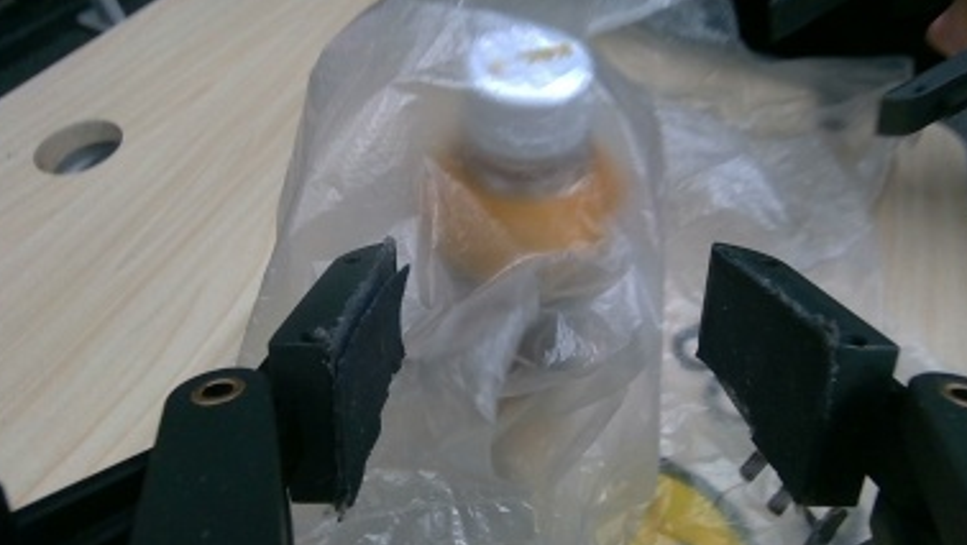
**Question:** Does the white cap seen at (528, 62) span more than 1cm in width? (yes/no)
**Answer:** yes

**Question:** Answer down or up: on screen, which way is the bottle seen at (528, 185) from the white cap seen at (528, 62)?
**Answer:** down

